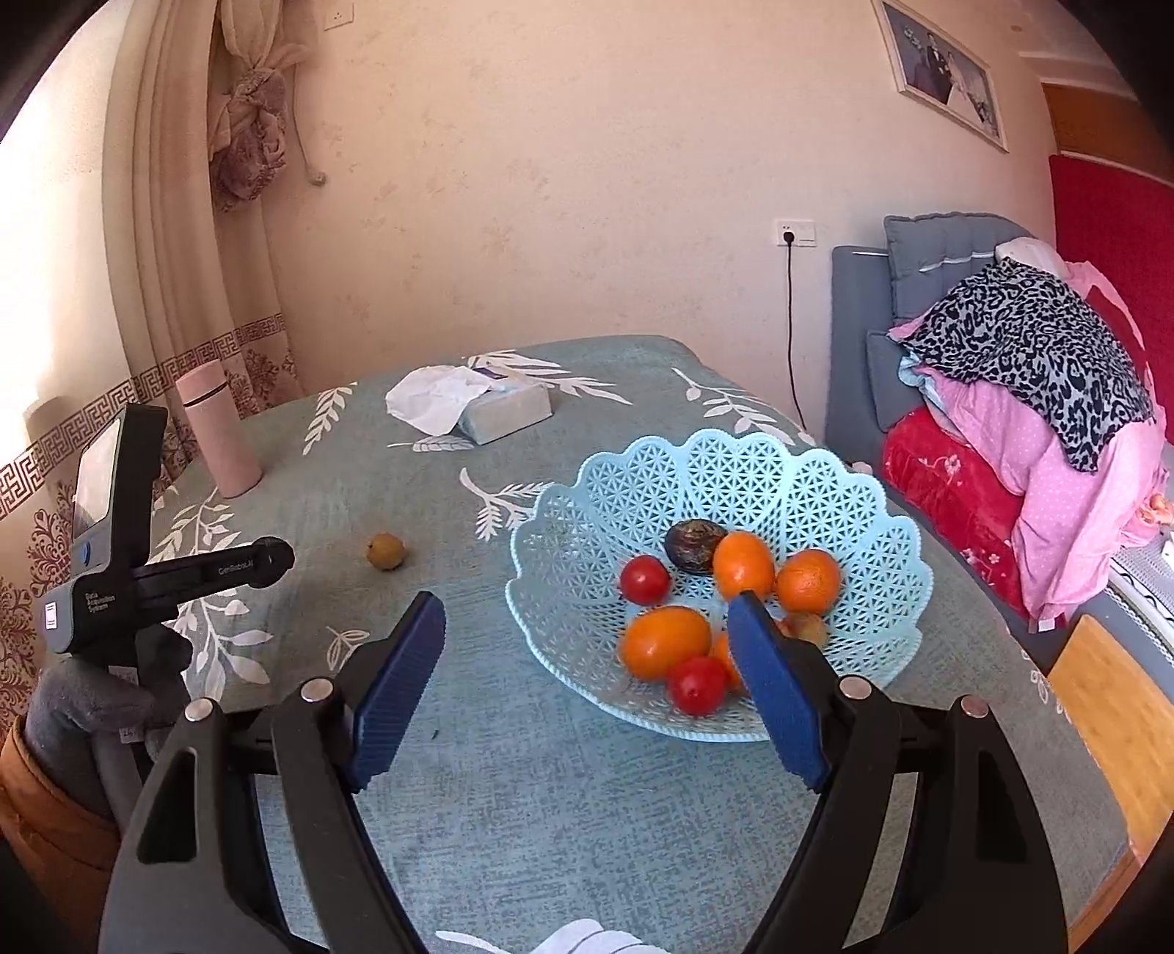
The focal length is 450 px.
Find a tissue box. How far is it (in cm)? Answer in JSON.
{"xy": [519, 405], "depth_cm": 45.9}
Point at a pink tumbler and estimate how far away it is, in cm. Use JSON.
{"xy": [205, 395], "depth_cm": 36.9}
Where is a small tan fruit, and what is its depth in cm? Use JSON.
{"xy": [385, 551], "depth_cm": 29.5}
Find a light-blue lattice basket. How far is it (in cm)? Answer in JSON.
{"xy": [621, 505], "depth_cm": 29.3}
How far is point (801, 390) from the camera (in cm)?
146.6
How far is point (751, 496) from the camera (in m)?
0.29
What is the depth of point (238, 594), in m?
0.28
